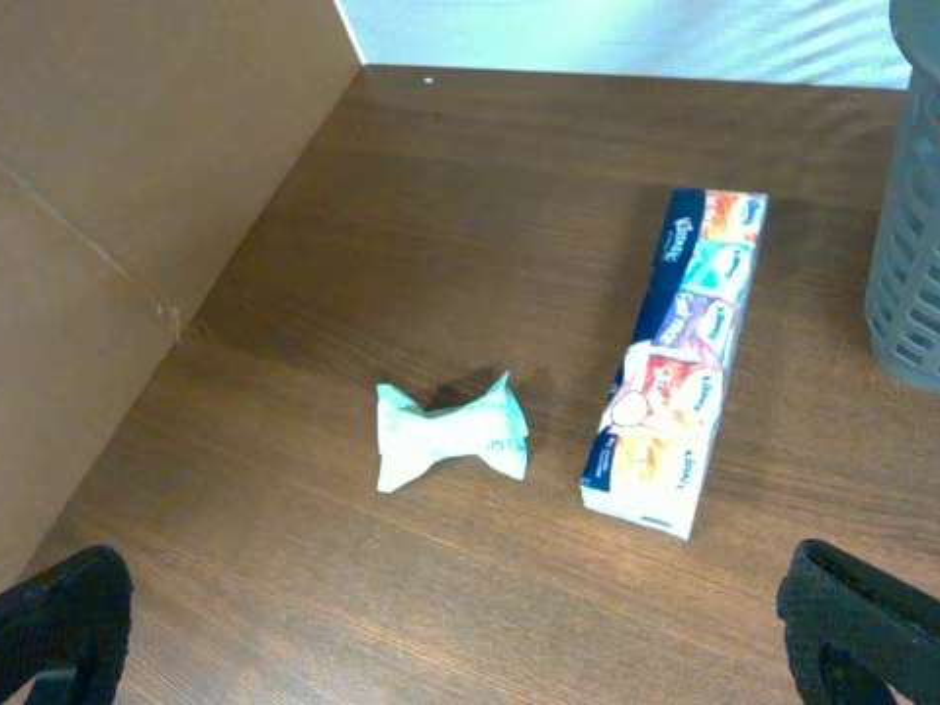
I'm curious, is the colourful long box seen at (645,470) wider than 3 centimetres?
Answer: yes
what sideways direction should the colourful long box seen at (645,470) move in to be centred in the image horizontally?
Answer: left
